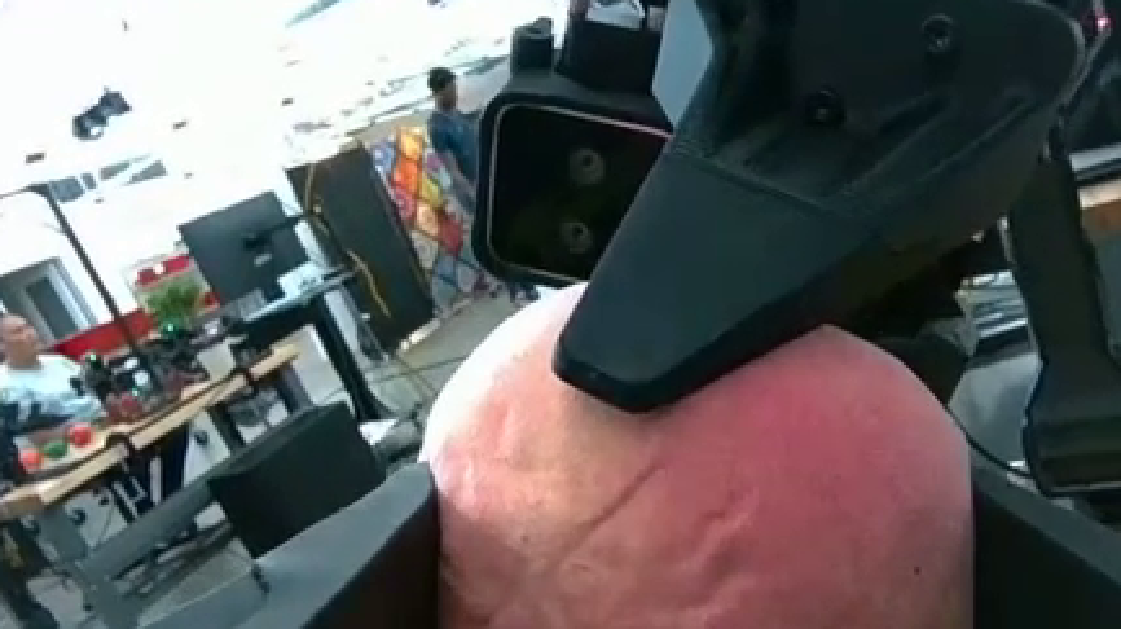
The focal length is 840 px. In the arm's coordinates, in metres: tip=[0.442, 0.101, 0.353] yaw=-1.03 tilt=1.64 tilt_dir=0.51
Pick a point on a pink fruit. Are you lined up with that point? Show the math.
Pink fruit: pixel (697, 565)
Spot straight below the gripper: (717, 508)
Gap right in the image ≈ -0.002 m
Gap up in the image ≈ -0.025 m
Image right, in the arm's axes = (cos(yaw), sin(yaw)) = (cos(-1.03), sin(-1.03)) = (0.515, -0.857)
Image up, in the arm's axes = (-sin(yaw), cos(yaw)) = (0.857, 0.515)
Move = gap right × image right + gap up × image up = -0.002 × (0.515, -0.857) + (-0.025) × (0.857, 0.515) = (-0.022, -0.011) m
Target = tip + move = (0.442, 0.101) + (-0.022, -0.011) = (0.420, 0.090) m
Distance to move = √((-0.022)² + (-0.011)²) = 0.025 m
Lined up (within 0.02 m)? 0.025 ≥ 0.02, so no
